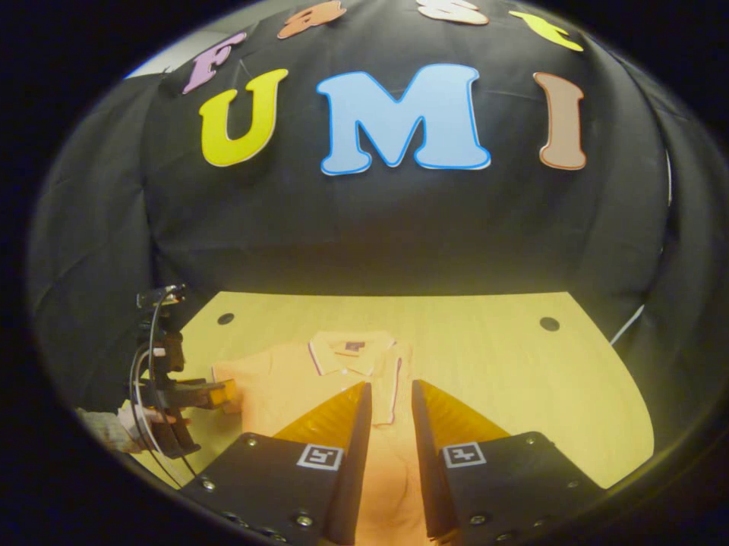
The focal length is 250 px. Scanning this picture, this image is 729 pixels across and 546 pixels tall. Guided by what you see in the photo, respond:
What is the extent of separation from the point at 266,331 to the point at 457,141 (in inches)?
25.87

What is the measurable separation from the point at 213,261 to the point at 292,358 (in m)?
0.454

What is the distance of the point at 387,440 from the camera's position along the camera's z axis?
28.0 centimetres

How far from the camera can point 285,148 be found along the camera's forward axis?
0.477 meters

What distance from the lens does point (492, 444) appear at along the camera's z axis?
5.8cm

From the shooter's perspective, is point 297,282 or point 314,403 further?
point 297,282

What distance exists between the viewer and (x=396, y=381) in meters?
0.389

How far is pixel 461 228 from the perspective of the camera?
20.36 inches

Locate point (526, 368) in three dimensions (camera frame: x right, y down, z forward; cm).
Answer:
(30.1, 20.5, 35.3)

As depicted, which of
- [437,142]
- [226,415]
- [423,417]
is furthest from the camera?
[437,142]

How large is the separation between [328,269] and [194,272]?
468mm

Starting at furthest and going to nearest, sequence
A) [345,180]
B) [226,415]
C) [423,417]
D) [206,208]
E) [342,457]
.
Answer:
[206,208]
[345,180]
[226,415]
[423,417]
[342,457]

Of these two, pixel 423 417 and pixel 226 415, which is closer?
pixel 423 417

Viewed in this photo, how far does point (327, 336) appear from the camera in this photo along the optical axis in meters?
0.522

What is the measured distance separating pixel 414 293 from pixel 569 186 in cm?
52.6

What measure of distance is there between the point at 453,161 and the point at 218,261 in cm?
71.7

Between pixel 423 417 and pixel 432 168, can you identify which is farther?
pixel 432 168

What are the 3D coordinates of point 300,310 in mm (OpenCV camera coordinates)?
(-175, 114, 640)

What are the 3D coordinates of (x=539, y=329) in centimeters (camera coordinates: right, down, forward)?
(39.5, 14.6, 43.8)

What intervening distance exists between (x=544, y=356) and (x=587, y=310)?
283mm

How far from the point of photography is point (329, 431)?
87 millimetres

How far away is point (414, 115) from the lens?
0.387m

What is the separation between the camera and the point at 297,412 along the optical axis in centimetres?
33.9
